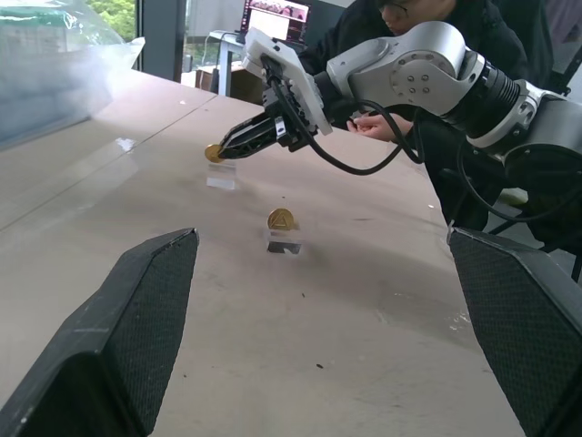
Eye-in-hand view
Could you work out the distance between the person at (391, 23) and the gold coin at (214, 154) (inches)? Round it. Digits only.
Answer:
26
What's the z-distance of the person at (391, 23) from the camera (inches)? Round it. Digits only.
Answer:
32
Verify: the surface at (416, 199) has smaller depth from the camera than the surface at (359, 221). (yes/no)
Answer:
no
